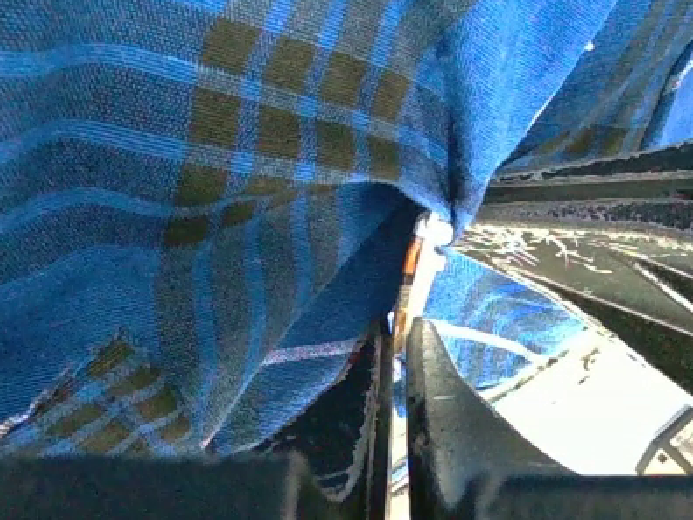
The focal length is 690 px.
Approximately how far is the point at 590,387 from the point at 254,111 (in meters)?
0.305

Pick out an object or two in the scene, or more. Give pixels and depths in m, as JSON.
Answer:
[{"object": "cloth", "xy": [102, 93], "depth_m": 0.091}]

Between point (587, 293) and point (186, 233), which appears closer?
point (186, 233)

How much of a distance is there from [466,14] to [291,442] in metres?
0.073

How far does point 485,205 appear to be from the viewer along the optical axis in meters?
0.140

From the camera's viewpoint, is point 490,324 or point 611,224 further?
point 490,324

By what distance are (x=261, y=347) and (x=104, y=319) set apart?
0.032 m

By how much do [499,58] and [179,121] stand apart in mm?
56

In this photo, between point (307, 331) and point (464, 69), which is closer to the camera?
point (464, 69)

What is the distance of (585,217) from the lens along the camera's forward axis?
0.129 metres

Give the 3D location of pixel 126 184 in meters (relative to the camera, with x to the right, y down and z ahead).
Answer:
(-0.031, -0.011, 0.099)

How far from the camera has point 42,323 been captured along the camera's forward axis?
0.322ft

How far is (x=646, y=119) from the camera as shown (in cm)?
16.5

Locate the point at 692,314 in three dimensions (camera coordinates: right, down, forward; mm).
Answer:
(73, 11, 138)

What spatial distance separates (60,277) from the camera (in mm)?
97

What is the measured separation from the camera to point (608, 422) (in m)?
0.442

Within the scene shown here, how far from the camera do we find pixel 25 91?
84 mm

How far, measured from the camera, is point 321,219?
0.123 metres
